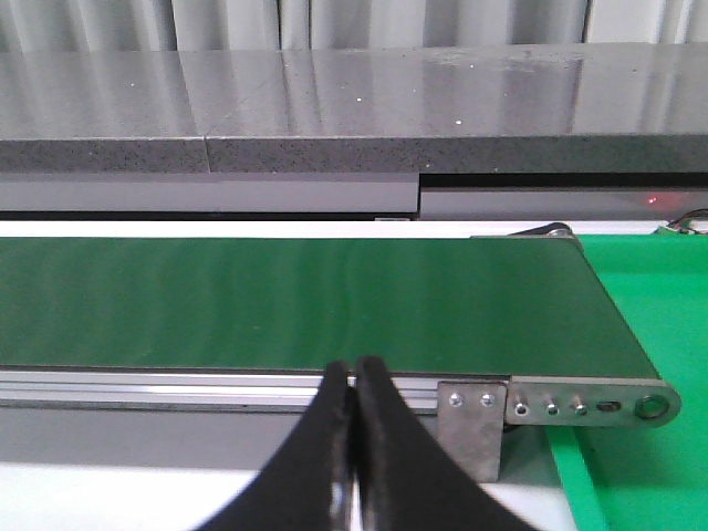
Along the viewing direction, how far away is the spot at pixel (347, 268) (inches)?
approx. 14.6 in

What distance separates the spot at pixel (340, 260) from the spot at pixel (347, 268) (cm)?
approx. 1.2 cm

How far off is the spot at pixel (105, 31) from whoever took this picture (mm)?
approx. 1127 mm

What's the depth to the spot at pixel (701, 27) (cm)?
approx. 103.6 cm

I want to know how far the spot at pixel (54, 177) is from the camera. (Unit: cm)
approx. 59.9 cm

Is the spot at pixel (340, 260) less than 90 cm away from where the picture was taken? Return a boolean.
true

